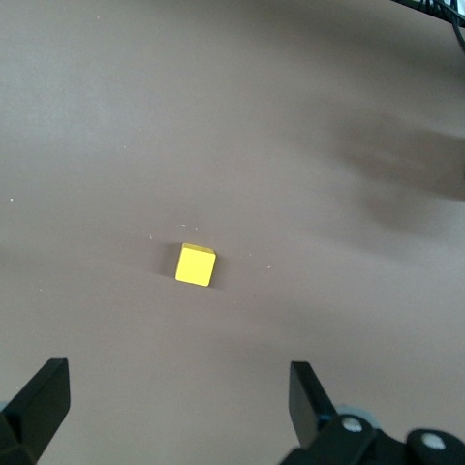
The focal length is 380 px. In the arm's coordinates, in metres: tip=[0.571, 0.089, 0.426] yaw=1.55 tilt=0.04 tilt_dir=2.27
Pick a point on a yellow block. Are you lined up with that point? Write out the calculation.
Yellow block: pixel (195, 264)
Spot straight below the gripper: (190, 251)
Gap right in the picture ~ 0.006 m
Gap up in the picture ~ -0.020 m
Picture right, in the arm's axes = (cos(yaw), sin(yaw)) = (cos(1.55), sin(1.55)) = (0.021, 1.000)
Picture up, in the arm's axes = (-sin(yaw), cos(yaw)) = (-1.000, 0.021)
Move = gap right * picture right + gap up * picture up = 0.006 * (0.021, 1.000) + (-0.020) * (-1.000, 0.021) = (0.020, 0.006) m
Target = tip + move = (0.571, 0.089) + (0.020, 0.006) = (0.591, 0.095) m
Length of the move = sqrt(0.020**2 + 0.006**2) = 0.021 m
Lined up (within 0.02 m)? 0.021 >= 0.02, so no
